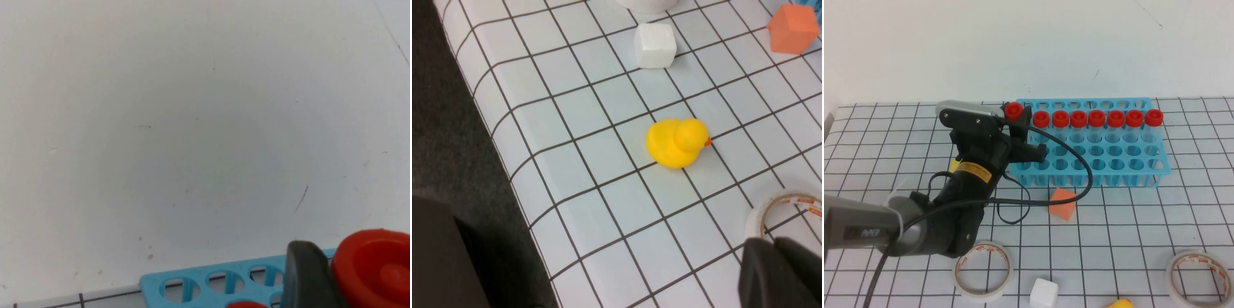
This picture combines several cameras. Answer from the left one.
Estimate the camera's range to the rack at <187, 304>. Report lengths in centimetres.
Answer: 28
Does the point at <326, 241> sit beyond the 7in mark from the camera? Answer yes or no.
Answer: Yes.
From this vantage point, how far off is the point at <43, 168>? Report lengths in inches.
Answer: 12
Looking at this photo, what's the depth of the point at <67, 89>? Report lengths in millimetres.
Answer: 302
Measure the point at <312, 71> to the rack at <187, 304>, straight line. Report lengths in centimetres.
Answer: 21
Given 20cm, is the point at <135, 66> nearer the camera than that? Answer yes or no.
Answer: No.
